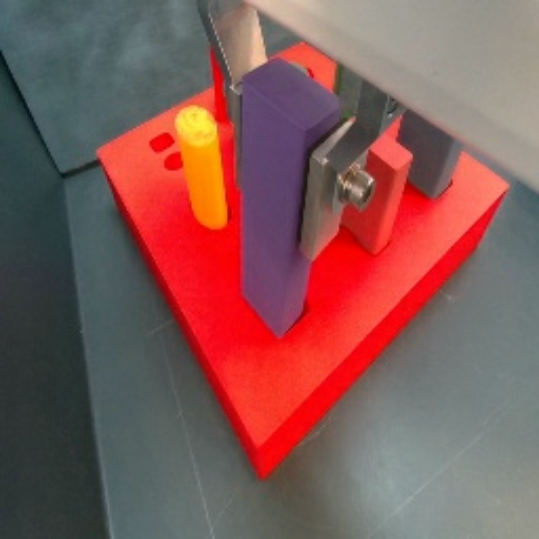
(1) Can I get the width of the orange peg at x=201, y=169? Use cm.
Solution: 2.4 cm
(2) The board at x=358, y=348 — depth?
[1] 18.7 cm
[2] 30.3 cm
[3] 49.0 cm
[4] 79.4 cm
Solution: 1
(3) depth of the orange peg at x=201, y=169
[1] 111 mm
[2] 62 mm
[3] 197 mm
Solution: 3
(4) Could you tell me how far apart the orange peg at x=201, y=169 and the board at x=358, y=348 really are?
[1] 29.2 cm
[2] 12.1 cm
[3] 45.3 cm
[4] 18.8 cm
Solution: 2
